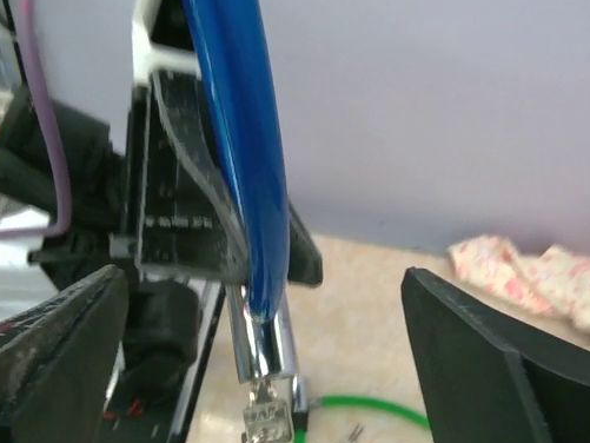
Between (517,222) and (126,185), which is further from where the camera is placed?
(517,222)

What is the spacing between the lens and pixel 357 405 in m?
0.58

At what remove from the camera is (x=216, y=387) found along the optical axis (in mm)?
571

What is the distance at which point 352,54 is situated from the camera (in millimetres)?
589

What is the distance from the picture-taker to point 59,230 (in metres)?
0.34

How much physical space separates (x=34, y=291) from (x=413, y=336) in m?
0.33

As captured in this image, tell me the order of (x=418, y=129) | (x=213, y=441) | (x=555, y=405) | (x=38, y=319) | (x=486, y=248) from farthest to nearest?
(x=486, y=248)
(x=418, y=129)
(x=213, y=441)
(x=38, y=319)
(x=555, y=405)

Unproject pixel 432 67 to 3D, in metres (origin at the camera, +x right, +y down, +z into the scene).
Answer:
(0.159, -0.178, 0.588)

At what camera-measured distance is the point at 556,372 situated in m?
0.07

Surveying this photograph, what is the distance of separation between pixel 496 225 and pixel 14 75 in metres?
0.71

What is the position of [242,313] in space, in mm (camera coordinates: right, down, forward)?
(-21, 36, 200)

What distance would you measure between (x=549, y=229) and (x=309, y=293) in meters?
0.37

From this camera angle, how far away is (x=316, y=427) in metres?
0.55

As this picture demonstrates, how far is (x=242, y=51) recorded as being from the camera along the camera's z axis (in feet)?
0.33

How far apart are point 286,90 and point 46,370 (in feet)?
1.88

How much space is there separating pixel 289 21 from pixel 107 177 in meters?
0.34

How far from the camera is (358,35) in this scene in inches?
22.48

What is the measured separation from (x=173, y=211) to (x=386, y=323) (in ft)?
1.55

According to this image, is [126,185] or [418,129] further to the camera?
[418,129]

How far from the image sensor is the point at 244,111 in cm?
10.9

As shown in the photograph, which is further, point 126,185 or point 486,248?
point 486,248

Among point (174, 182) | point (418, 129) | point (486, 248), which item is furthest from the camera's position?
point (486, 248)

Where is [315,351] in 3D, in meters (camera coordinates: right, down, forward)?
(0.024, 0.156, 0.617)
